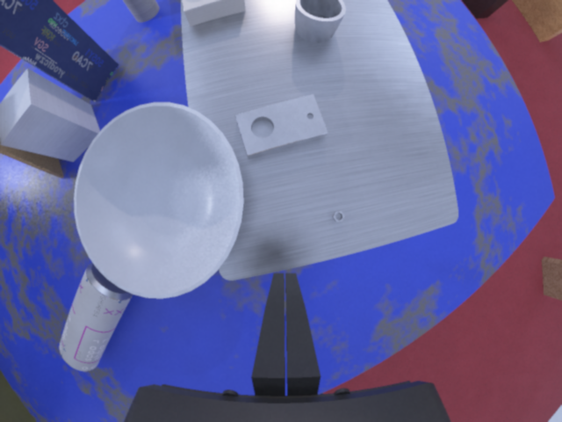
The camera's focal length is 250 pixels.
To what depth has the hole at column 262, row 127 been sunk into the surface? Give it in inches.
0.4

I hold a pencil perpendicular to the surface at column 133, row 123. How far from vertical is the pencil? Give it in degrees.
65

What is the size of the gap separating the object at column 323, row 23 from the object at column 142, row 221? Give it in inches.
5.5

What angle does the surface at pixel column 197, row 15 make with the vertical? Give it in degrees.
0

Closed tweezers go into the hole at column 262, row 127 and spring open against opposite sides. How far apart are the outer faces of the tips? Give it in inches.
0.8

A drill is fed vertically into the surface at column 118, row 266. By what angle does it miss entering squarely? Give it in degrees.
63

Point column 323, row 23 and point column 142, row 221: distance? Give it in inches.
10.2

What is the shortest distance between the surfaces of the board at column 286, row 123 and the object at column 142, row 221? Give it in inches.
0.9

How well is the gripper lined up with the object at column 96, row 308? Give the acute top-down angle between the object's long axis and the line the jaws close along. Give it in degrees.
53

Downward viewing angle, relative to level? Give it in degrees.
87

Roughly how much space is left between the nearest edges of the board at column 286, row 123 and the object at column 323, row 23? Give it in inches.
2.8

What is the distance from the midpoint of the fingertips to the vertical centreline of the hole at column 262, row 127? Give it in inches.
4.5

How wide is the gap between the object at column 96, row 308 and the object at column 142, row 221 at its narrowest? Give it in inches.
0.5

